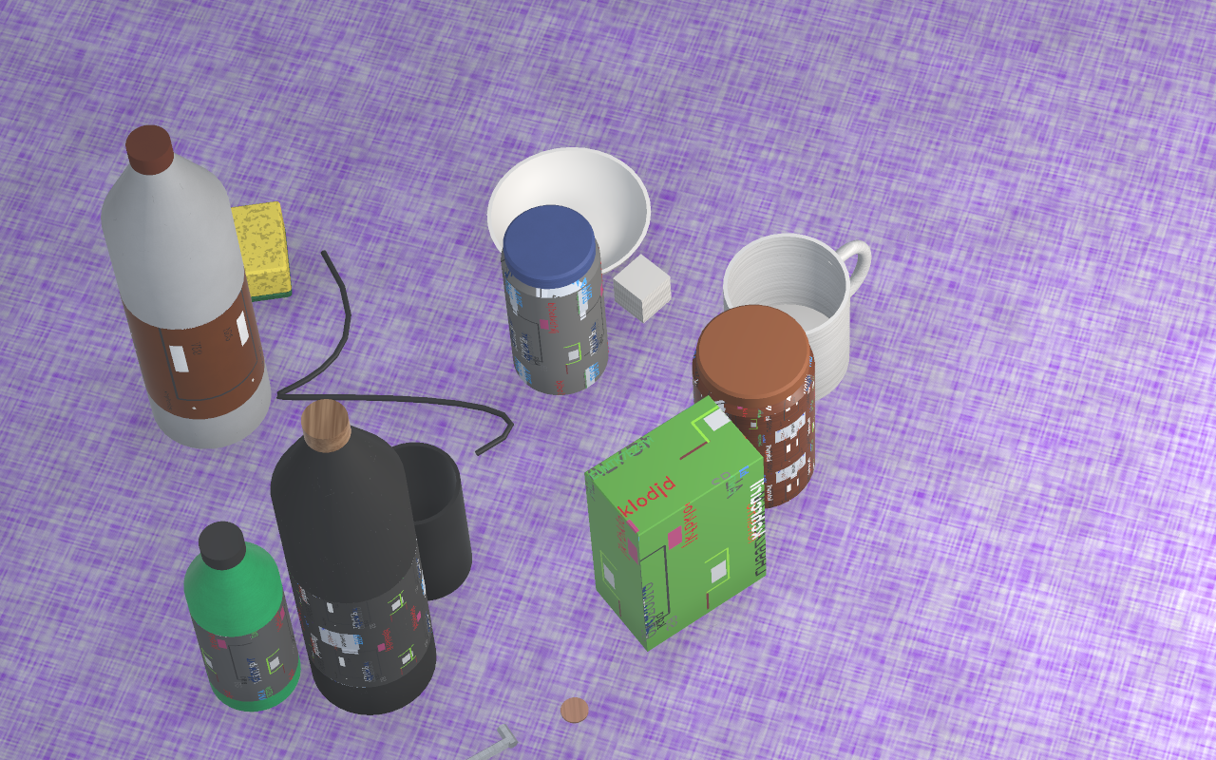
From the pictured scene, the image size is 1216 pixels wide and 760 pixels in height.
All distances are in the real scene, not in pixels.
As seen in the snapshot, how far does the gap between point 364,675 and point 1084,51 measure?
2.536ft

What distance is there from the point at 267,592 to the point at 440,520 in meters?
0.136

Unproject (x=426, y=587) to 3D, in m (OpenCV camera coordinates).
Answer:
(-0.127, 0.145, 2.660)

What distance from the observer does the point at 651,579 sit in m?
2.569

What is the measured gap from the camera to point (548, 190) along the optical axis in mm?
2857

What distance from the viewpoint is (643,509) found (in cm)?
252.4

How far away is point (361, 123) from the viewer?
2910 mm

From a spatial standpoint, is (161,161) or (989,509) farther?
(989,509)

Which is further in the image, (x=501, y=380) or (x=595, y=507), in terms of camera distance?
(x=501, y=380)

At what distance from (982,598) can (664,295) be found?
0.338 meters

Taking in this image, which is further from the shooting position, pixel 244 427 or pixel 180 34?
pixel 180 34

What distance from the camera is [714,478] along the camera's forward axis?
253.5 cm

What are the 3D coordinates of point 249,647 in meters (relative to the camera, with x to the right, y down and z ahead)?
(-0.241, 0.180, 2.560)

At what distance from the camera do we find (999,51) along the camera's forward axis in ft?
9.575

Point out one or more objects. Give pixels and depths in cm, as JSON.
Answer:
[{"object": "coin", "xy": [574, 710], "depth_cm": 262.0}, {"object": "bottle", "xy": [185, 294], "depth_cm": 259.2}]

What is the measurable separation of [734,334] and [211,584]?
398 mm

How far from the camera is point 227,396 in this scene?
2.707 m

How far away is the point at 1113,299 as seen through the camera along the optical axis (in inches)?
109.76
